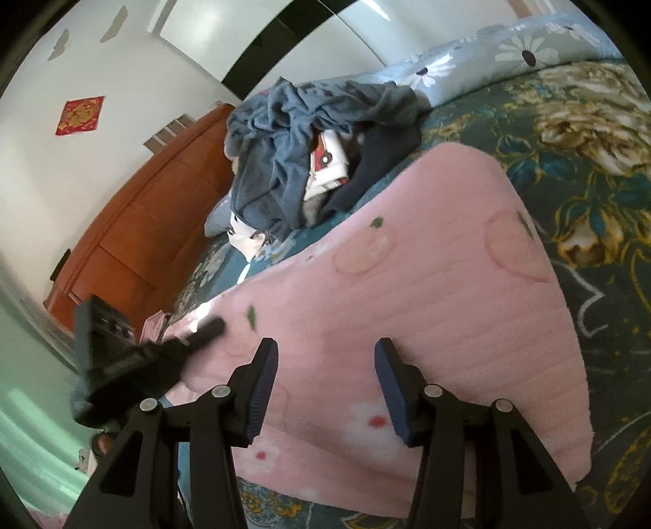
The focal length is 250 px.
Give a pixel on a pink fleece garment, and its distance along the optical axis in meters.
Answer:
(427, 293), 0.130 meters

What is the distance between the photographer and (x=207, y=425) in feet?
0.195

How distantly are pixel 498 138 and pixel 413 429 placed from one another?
1.027 feet

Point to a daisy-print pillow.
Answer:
(509, 53)

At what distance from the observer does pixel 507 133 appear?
0.198 meters

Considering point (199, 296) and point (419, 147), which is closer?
point (419, 147)

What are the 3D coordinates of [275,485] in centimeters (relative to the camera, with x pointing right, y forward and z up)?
(-3.2, 12.1, -13.6)

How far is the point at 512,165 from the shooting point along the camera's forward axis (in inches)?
6.78

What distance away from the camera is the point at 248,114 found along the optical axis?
37.1cm

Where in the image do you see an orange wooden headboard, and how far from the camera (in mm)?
(142,228), 950 mm

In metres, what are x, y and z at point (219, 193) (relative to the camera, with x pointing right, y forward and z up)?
(-0.588, 1.261, 0.486)

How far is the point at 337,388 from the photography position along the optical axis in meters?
0.138

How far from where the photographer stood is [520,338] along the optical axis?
0.085 metres

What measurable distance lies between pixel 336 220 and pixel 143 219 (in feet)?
3.590

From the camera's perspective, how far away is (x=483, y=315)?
0.103 meters

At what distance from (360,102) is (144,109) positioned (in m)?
1.724

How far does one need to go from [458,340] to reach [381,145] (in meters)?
0.343

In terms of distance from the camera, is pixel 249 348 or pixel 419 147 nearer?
pixel 249 348

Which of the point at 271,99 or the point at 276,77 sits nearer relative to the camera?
the point at 271,99

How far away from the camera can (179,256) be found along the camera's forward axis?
1.067 m

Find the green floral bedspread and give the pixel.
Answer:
(590,171)
